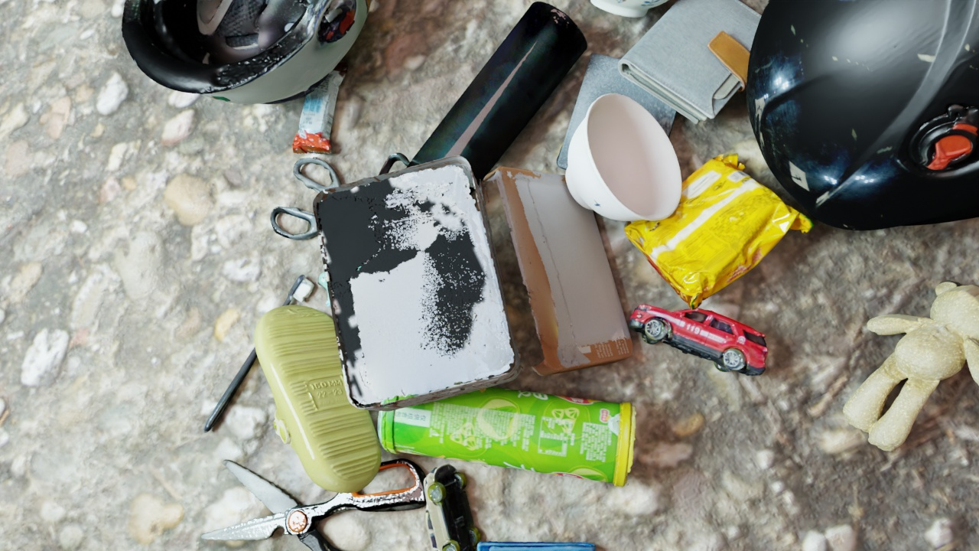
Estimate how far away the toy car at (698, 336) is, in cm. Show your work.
Edges: (633, 310), (765, 360)
Actual size ≈ 12.4 cm
Size in pixels = sqrt((765 - 633)^2 + (360 - 310)^2) = 141 px
Focal length ≈ 700 px
Distance = focal length * actual size / size in pixels = 700 * 12.4 / 141 = 61.6 cm
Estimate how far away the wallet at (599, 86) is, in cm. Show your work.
Edges: (600, 54), (563, 169)
Actual size ≈ 11.7 cm
Size in pixels = sqrt((600 - 563)^2 + (169 - 54)^2) = 121 px
Distance = focal length * actual size / size in pixels = 700 * 11.7 / 121 = 67.7 cm
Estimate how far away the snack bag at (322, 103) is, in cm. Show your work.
Edges: (342, 63), (325, 153)
Actual size ≈ 9.5 cm
Size in pixels = sqrt((342 - 325)^2 + (153 - 63)^2) = 92 px
Distance = focal length * actual size / size in pixels = 700 * 9.5 / 92 = 72.3 cm
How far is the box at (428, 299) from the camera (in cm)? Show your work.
Edges: (388, 172), (437, 398)
Actual size ≈ 19.0 cm
Size in pixels = sqrt((437 - 388)^2 + (398 - 172)^2) = 231 px
Distance = focal length * actual size / size in pixels = 700 * 19.0 / 231 = 57.6 cm
